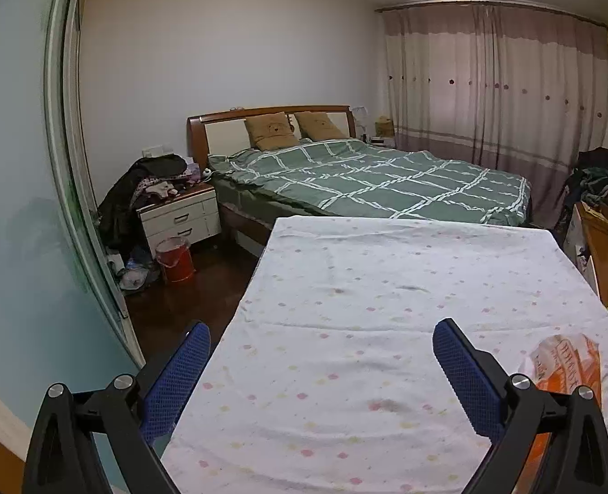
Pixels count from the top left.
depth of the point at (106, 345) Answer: 0.597 m.
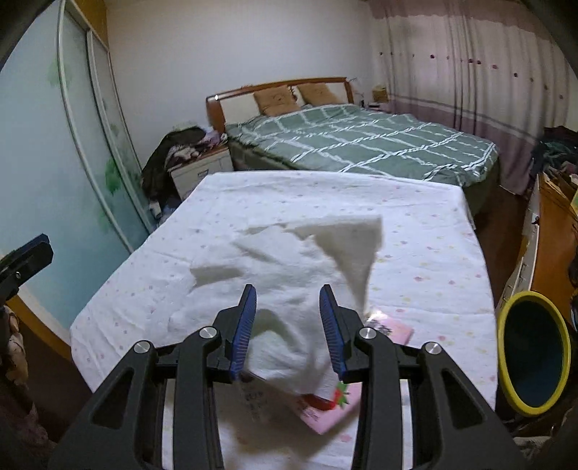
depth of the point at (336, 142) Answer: 1.323 m.
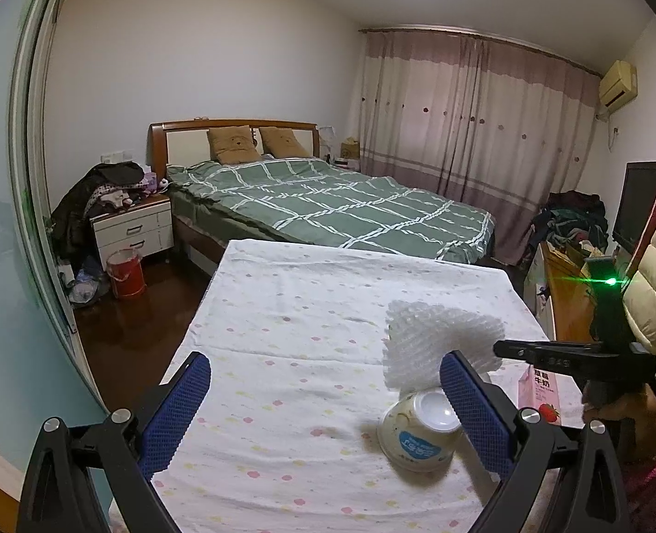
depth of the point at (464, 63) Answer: 2.330 m.
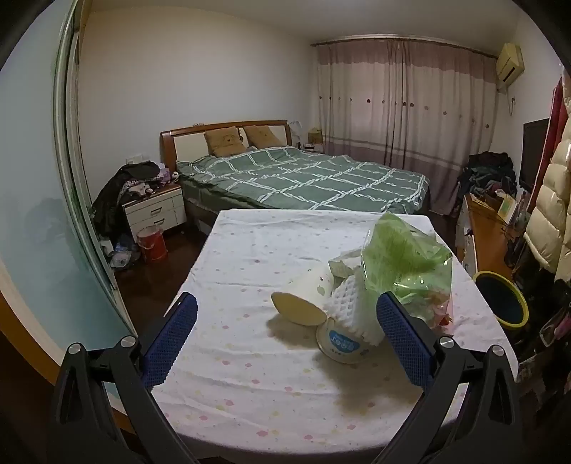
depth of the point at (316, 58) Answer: 2.840 m.
